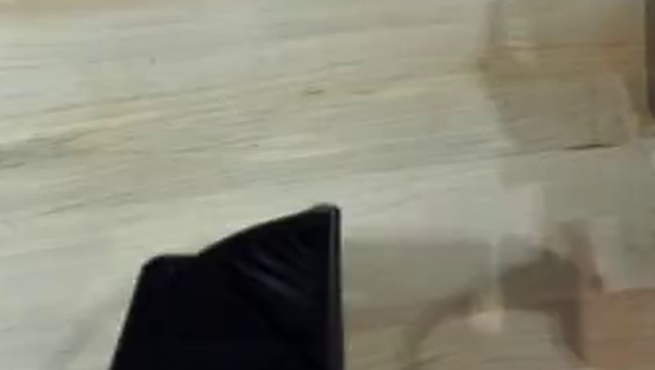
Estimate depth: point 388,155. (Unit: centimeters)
Measured from the camera, point 388,155 is 44.2 centimeters away.

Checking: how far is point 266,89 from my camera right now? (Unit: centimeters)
From the viewpoint of this photo, point 266,89 is 44.8 centimeters away.

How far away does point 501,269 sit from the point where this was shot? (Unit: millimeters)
The range from the camera to point 501,269 is 429 millimeters.

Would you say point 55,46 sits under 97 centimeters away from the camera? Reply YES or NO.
YES

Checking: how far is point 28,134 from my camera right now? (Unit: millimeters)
Seen from the camera, point 28,134 lies at a depth of 437 millimeters.

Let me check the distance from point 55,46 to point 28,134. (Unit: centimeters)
The segment joining point 55,46 and point 28,134 has a length of 5.8 centimeters.

